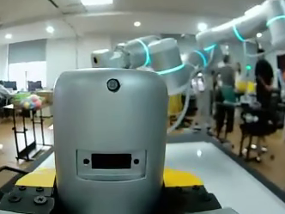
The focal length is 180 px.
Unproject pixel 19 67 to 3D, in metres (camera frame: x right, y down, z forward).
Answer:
(-3.704, -1.160, 4.504)

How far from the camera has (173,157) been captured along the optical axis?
1.905 ft

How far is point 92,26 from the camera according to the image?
13.930 ft

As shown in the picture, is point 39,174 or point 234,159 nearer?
point 39,174

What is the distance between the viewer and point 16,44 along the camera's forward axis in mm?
4402

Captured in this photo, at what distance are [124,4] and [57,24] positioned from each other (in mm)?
1773

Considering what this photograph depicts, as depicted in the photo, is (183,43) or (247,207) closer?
(247,207)

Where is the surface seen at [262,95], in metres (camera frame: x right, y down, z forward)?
(1.783, -0.130, 2.262)

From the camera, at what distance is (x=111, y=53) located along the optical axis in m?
0.530

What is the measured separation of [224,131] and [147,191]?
2.995 m

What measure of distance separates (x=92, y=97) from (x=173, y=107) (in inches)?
149.00

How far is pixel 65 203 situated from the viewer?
71 millimetres

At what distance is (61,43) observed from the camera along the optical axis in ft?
15.231

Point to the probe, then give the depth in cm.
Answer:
[110, 172], 7.1 cm

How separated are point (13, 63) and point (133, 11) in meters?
3.969

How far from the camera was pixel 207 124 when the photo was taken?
2.290 meters

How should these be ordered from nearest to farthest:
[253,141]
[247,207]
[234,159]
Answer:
[247,207], [234,159], [253,141]

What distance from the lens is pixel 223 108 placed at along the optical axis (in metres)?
2.446
